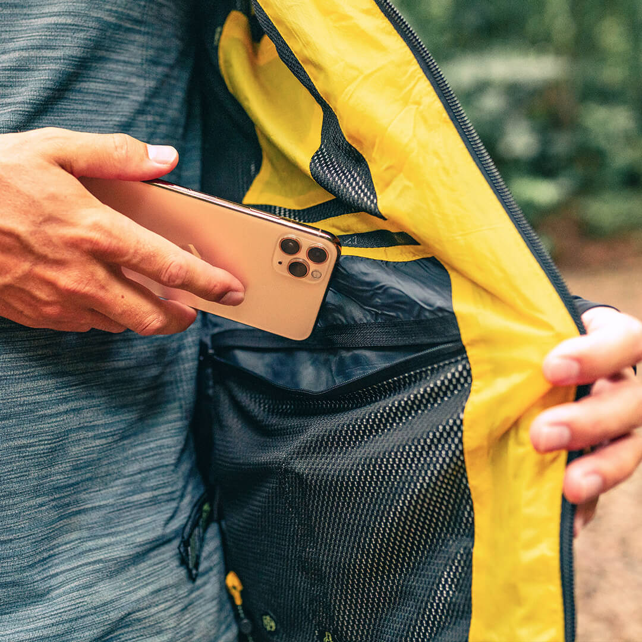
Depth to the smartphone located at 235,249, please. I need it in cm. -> 46.1 cm
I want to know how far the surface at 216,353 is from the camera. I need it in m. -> 0.525 m
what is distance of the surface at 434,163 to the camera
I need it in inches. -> 15.5 in
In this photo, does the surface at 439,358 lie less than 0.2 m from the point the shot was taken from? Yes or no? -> no
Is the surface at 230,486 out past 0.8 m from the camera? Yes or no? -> no
